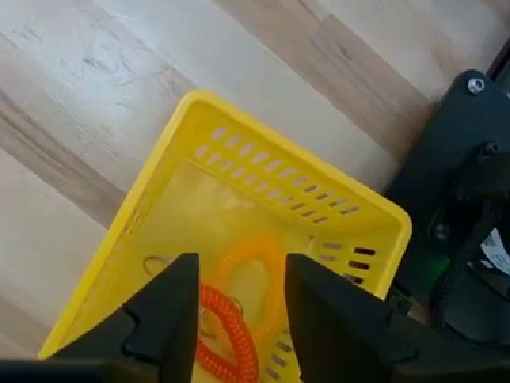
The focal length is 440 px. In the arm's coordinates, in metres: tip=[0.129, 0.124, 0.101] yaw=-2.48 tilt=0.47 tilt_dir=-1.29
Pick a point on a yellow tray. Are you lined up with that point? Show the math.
Yellow tray: pixel (232, 185)
Where the gripper would land: (177, 248)
Error right in the image ≈ 0.028 m
Error up in the image ≈ 0.033 m
Image right, in the arm's axes = (cos(yaw), sin(yaw)) = (cos(-2.48), sin(-2.48)) = (-0.789, -0.614)
Image up, in the arm's axes = (-sin(yaw), cos(yaw)) = (0.614, -0.789)
Move = error right × image right + error up × image up = 0.028 × (-0.789, -0.614) + 0.033 × (0.614, -0.789) = (-0.002, -0.043) m
New position = tip + move = (0.129, 0.124) + (-0.002, -0.043) = (0.127, 0.081) m
Distance to move = √((-0.002)² + (-0.043)²) = 0.043 m
Lined up (within 0.02 m)? 0.043 ≥ 0.02, so no
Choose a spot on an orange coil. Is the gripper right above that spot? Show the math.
Orange coil: pixel (235, 374)
Where the gripper would land: (177, 248)
Error right in the image ≈ 0.028 m
Error up in the image ≈ -0.061 m
Image right, in the arm's axes = (cos(yaw), sin(yaw)) = (cos(-2.48), sin(-2.48)) = (-0.789, -0.614)
Image up, in the arm's axes = (-sin(yaw), cos(yaw)) = (0.614, -0.789)
Move = error right × image right + error up × image up = 0.028 × (-0.789, -0.614) + (-0.061) × (0.614, -0.789) = (-0.060, 0.031) m
New position = tip + move = (0.129, 0.124) + (-0.060, 0.031) = (0.069, 0.155) m
Distance to move = √((-0.060)² + 0.031²) = 0.068 m
Lined up (within 0.02 m)? 0.068 ≥ 0.02, so no
